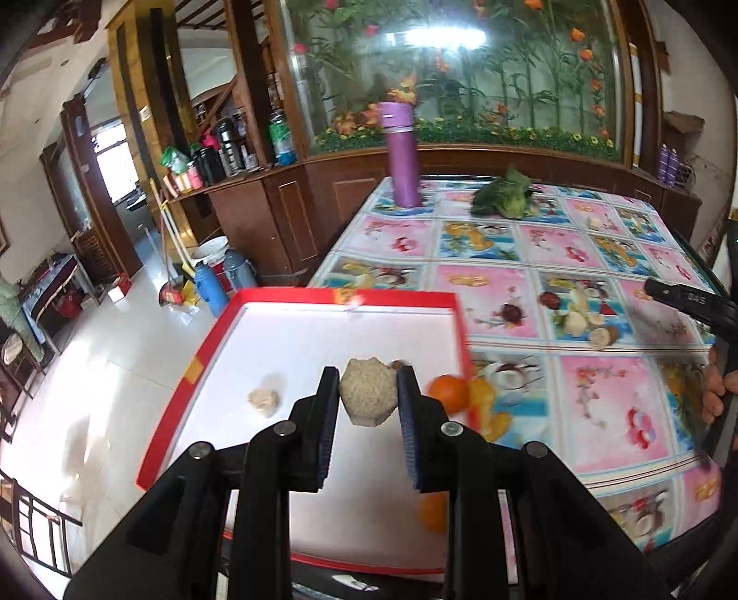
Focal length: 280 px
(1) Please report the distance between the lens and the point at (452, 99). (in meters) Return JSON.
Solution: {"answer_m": 1.061}
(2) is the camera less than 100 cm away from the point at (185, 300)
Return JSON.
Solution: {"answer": false}
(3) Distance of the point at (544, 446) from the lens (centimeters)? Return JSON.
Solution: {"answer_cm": 6.3}
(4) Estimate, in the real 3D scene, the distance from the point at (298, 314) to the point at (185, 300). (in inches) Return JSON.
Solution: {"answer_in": 78.7}
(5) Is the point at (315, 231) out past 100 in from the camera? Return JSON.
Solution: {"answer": false}
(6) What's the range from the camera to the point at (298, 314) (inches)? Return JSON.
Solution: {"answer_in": 12.9}
